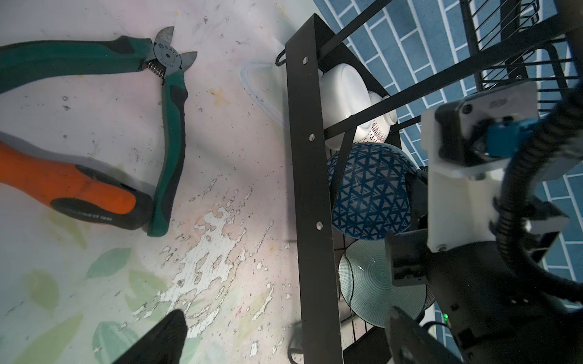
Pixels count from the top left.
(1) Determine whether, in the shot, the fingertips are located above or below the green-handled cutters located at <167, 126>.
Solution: Below.
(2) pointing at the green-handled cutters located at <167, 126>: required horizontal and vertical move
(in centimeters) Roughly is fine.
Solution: 10 left; 6 up
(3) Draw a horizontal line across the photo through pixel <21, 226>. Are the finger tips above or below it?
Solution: Below.
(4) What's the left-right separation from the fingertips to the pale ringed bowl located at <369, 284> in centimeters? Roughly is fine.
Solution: 14 right
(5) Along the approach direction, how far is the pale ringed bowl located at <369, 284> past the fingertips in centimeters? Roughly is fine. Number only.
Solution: 16
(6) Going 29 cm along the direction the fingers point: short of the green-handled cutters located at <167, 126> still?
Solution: No.
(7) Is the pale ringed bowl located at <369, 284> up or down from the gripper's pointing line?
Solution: down
